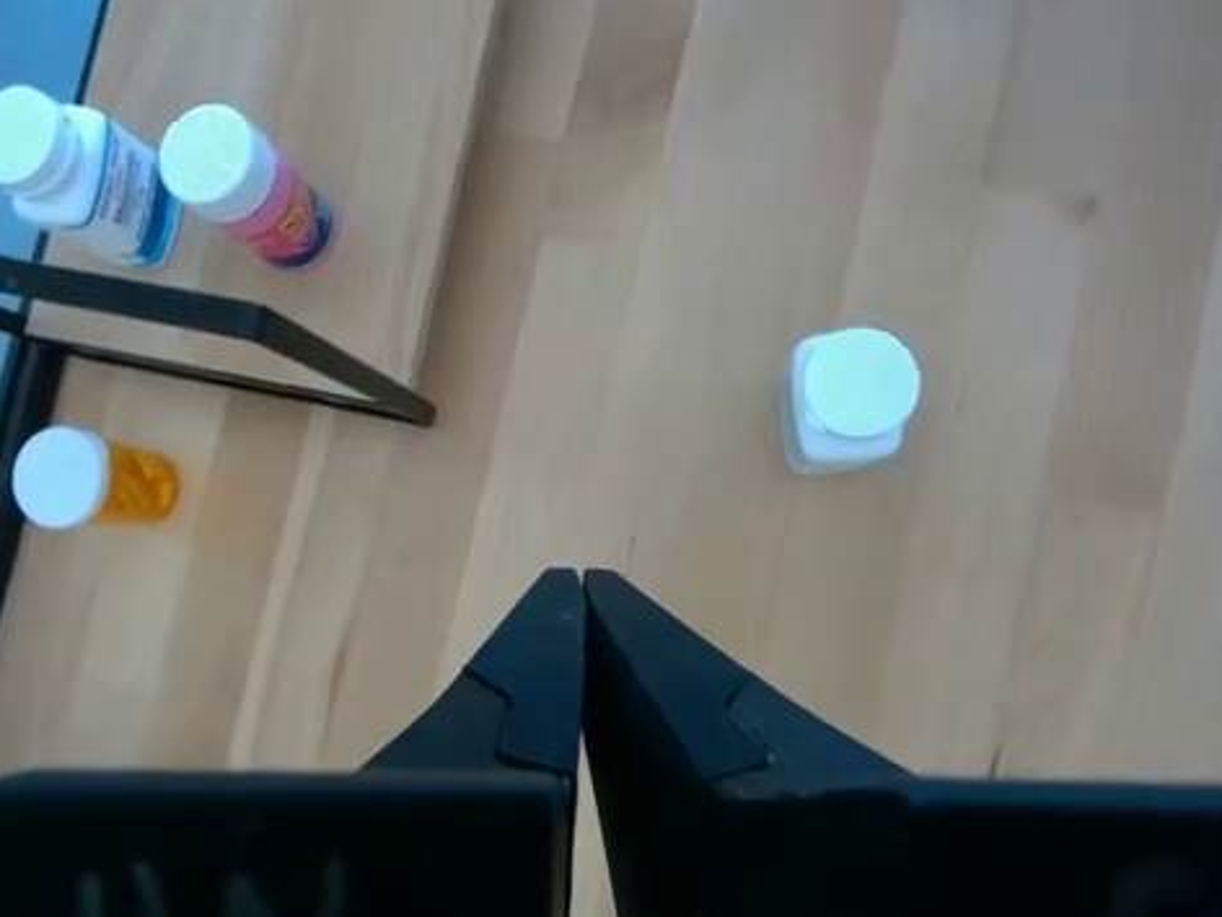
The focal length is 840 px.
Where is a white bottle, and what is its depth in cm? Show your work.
Location: (60, 156)
Endpoints: (50, 228), (105, 114)
Size in the image = sqrt((105 - 50)^2 + (228 - 114)^2) = 127 px
True size: about 5.1 cm
Depth = focal length * true size / size in the image = 840 * 5.1 / 127 = 33.7 cm
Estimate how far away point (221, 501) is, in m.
0.424
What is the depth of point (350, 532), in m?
0.409
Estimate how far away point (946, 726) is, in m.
0.348
